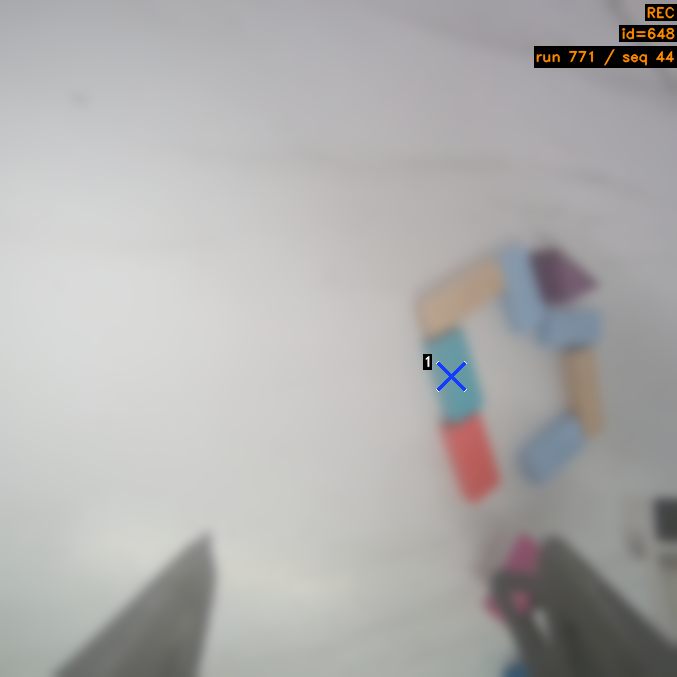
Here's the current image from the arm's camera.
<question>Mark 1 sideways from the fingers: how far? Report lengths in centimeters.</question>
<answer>right: 8.1cm</answer>
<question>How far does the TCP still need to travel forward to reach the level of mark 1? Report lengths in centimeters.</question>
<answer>22.0cm</answer>
